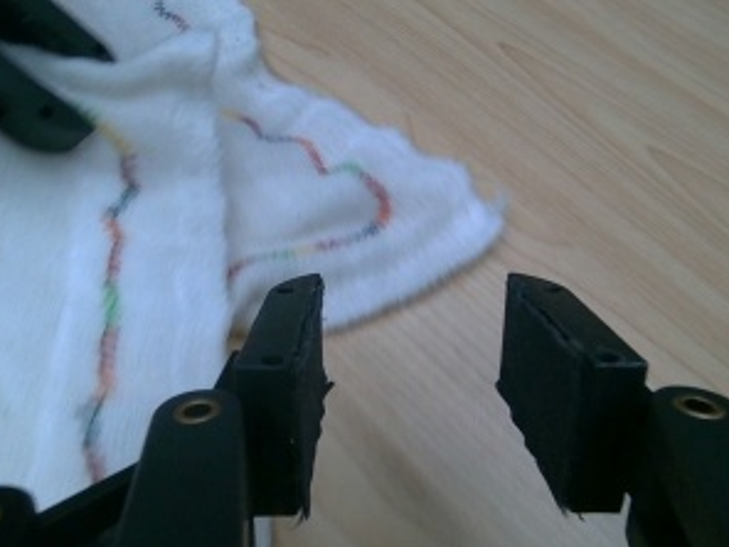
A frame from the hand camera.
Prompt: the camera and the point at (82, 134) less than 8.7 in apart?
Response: yes

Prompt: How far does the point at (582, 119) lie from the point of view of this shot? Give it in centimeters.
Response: roughly 21.0 cm

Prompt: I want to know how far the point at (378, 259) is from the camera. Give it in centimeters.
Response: roughly 16.9 cm

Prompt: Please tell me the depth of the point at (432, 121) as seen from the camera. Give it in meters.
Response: roughly 0.204 m

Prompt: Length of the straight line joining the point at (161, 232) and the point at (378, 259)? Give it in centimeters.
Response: roughly 6.6 cm

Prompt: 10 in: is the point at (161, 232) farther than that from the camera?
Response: no

